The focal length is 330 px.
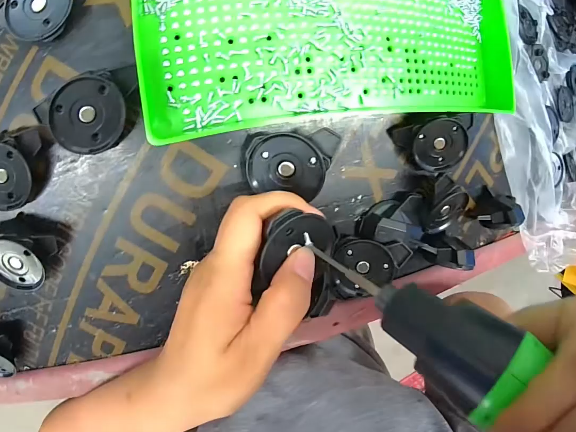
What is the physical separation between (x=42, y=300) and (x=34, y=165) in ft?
0.303

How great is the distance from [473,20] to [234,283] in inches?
9.94

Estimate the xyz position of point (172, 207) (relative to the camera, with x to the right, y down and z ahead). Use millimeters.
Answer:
(-68, -6, 187)

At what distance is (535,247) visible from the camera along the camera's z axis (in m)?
0.279

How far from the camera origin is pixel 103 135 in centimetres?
15.0

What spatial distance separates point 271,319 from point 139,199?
4.13 inches

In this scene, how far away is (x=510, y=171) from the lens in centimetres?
25.2

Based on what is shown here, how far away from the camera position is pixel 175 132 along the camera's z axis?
161mm

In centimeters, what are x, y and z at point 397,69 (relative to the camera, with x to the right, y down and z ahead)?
(7.0, -9.5, 18.8)

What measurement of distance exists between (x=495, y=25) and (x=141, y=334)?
35.8 cm

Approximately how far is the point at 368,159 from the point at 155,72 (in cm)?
14.3

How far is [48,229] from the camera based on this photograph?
0.531ft

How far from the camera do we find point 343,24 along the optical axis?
0.552 ft

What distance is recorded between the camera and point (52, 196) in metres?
0.159

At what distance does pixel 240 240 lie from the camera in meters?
0.147

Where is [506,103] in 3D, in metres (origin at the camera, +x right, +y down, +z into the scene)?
(0.181, -0.097, 0.217)

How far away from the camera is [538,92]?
0.704 feet
